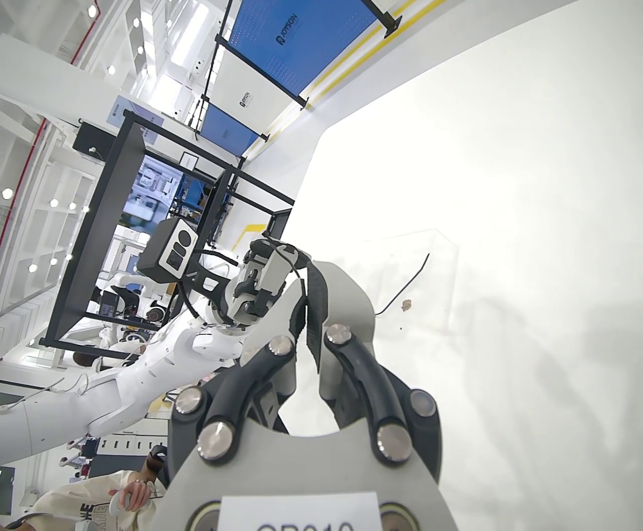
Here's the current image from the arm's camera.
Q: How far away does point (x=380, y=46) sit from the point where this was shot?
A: 1.78 metres
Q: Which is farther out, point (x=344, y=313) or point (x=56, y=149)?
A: Point (x=56, y=149)
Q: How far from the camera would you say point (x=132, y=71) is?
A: 3.23 metres
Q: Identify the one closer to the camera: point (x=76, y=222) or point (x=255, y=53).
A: Point (x=255, y=53)
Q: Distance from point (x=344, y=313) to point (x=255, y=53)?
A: 2.77 metres
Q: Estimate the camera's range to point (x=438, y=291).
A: 0.25 metres
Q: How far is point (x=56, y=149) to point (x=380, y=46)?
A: 3.70 metres
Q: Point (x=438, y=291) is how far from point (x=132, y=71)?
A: 4.77 metres
